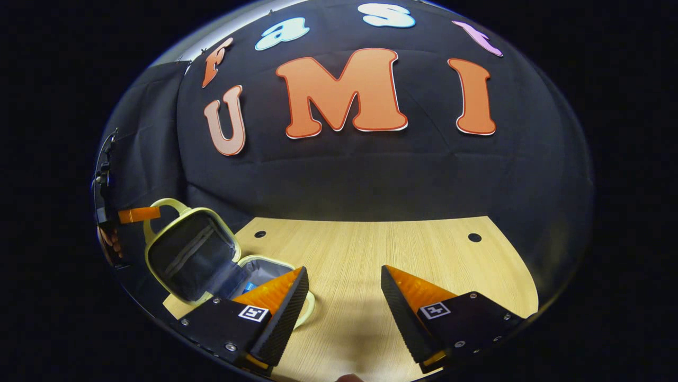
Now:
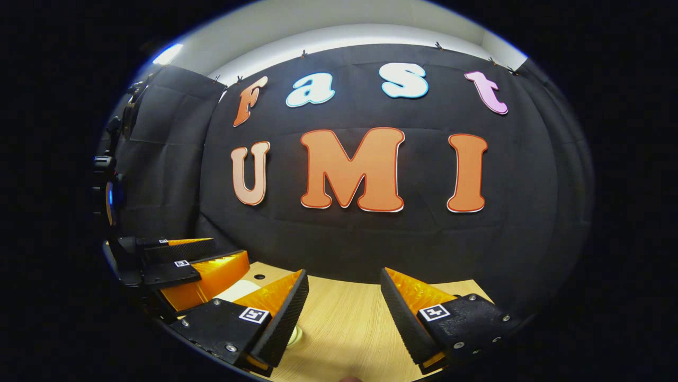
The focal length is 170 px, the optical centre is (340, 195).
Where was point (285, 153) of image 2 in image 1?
[260, 91]
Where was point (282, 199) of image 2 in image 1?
[265, 138]
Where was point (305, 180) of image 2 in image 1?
[287, 110]
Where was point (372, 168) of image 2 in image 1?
[364, 85]
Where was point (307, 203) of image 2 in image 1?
[294, 135]
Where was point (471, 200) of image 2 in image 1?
[481, 121]
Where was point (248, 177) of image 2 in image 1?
[225, 127]
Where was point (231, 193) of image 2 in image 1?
[211, 150]
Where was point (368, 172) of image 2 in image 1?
[360, 89]
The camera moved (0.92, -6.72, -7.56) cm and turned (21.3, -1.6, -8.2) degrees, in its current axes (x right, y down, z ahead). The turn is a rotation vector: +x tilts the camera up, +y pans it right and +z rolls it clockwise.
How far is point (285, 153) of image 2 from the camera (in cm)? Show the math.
Same point in image 1: (260, 91)
Lens distortion: too large to triangulate
Depth by eye ≈ 62.2 cm
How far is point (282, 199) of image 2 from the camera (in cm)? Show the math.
Same point in image 1: (265, 138)
Lens distortion: too large to triangulate
Depth by eye ≈ 64.0 cm
